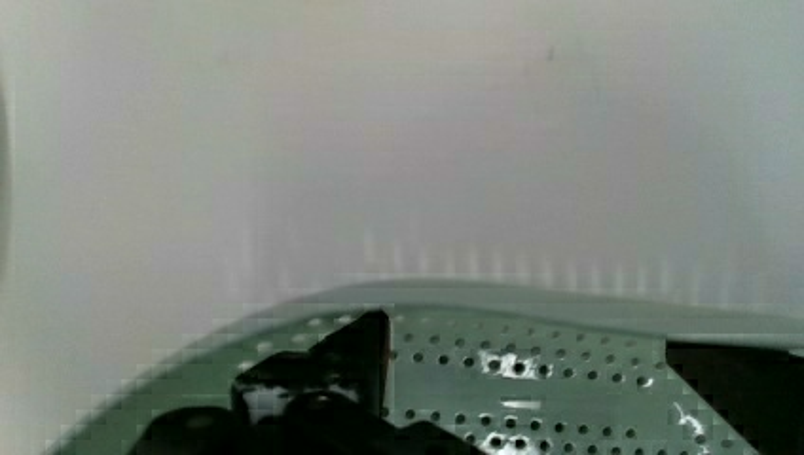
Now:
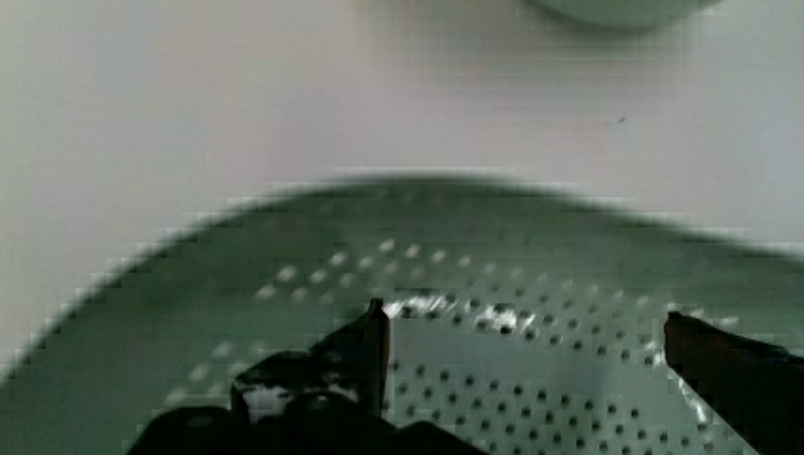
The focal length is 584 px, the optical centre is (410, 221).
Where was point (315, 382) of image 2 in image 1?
on the gripper
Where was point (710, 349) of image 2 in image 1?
on the gripper
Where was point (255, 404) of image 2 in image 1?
on the gripper
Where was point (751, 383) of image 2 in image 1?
on the gripper
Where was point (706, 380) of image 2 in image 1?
on the gripper
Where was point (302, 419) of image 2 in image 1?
on the gripper
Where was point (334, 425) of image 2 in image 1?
on the gripper
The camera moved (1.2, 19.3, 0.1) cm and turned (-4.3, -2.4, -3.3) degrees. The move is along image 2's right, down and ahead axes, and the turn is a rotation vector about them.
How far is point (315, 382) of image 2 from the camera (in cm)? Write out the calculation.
In image 1: it moves with the camera, so can't triangulate
Depth ≈ 11.3 cm
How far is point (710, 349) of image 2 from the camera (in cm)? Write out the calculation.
In image 1: it moves with the camera, so can't triangulate
Depth ≈ 14.9 cm
